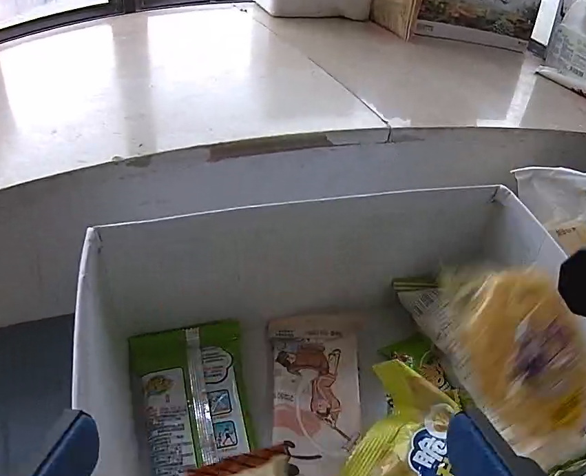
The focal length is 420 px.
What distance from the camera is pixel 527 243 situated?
270mm

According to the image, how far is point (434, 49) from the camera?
54.3cm

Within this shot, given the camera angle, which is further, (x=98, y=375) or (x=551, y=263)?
(x=551, y=263)

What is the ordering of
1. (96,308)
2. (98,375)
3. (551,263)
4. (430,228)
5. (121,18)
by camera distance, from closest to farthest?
(98,375), (96,308), (551,263), (430,228), (121,18)

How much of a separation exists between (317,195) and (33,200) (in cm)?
21.1

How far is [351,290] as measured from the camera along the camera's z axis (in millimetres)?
312

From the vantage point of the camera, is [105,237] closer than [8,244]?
Yes

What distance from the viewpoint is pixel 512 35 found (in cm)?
64.5

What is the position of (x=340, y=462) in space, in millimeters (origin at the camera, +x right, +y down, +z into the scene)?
(29, 131, 224)

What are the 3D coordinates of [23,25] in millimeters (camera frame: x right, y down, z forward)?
(-468, -398, 573)

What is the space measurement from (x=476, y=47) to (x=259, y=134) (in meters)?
0.521

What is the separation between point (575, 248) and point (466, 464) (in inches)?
12.04

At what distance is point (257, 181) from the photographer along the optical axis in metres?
0.305

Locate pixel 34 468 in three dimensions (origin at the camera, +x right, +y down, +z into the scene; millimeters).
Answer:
(-56, 48, 68)

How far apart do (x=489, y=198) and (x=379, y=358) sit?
0.480ft

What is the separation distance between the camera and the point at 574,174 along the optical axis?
0.299 m

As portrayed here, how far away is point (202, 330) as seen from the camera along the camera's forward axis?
0.292 meters

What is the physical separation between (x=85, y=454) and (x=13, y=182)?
221mm

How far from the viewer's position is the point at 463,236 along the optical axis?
0.309 m

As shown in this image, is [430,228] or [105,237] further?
[430,228]

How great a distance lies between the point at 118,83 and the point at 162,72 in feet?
0.150

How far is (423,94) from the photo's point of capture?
38.9 centimetres

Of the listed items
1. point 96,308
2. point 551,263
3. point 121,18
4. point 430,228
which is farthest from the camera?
point 121,18
